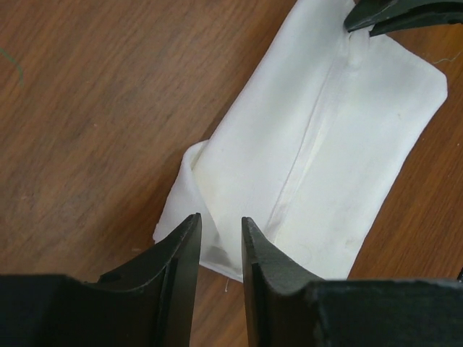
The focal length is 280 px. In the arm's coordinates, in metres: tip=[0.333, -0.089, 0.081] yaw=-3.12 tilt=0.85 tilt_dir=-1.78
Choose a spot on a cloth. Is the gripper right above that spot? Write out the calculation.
Cloth: at (304, 157)
Spot straight below the gripper: (206, 209)
Offset right in the picture ≈ 0.086 m
Offset up in the picture ≈ 0.037 m
Picture right, in the arm's axes = (cos(yaw), sin(yaw)) = (cos(-3.12), sin(-3.12)) = (-1.000, -0.022)
Picture up, in the arm's axes = (-sin(yaw), cos(yaw)) = (0.022, -1.000)
Move = offset right · picture right + offset up · picture up = 0.086 · (-1.000, -0.022) + 0.037 · (0.022, -1.000) = (-0.085, -0.039) m
Target = tip + move = (0.333, -0.089) + (-0.085, -0.039) = (0.248, -0.128) m
Distance to move = √((-0.085)² + (-0.039)²) = 0.094 m
Lined up (within 0.02 m)? 0.094 ≥ 0.02, so no
